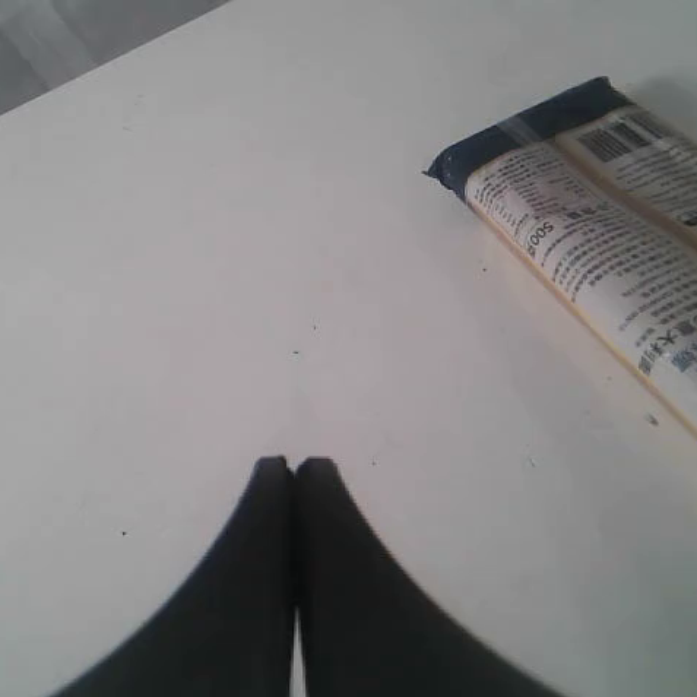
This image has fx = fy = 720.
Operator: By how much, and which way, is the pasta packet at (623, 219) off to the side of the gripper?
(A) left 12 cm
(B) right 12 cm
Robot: B
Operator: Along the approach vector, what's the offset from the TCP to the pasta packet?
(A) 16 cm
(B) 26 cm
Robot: A
